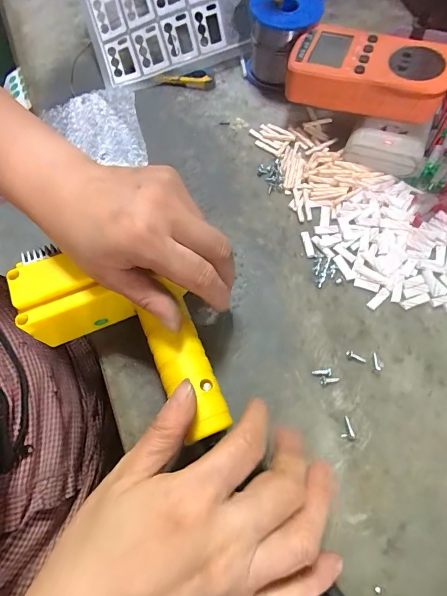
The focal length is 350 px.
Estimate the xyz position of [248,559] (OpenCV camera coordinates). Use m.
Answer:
(0.010, 0.115, 0.159)

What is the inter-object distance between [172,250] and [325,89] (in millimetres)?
219

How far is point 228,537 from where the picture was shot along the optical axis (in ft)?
0.51

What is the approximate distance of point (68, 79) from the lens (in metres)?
0.36

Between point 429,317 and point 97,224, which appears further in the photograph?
point 429,317

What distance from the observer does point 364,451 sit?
23.5 cm

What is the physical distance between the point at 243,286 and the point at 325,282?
64 mm

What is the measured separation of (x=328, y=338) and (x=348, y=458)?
81 mm

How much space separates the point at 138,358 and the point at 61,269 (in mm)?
83

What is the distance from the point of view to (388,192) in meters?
0.30

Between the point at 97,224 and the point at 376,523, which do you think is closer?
the point at 97,224

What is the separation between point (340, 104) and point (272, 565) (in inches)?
13.12

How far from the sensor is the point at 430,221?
0.29 m

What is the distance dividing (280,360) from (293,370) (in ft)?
0.04

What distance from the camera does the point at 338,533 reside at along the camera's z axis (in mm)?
217

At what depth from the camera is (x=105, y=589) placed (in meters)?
0.15

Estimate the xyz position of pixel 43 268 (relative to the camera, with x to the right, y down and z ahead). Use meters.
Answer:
(-0.121, -0.021, 0.226)

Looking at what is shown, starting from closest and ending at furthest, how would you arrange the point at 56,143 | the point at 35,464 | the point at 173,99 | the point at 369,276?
the point at 56,143
the point at 369,276
the point at 35,464
the point at 173,99

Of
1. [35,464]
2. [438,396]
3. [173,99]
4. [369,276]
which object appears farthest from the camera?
[173,99]

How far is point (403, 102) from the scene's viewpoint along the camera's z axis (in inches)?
11.29

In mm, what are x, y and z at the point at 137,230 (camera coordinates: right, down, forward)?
(-46, -36, 179)

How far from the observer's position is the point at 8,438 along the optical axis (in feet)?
0.98

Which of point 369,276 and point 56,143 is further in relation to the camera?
point 369,276
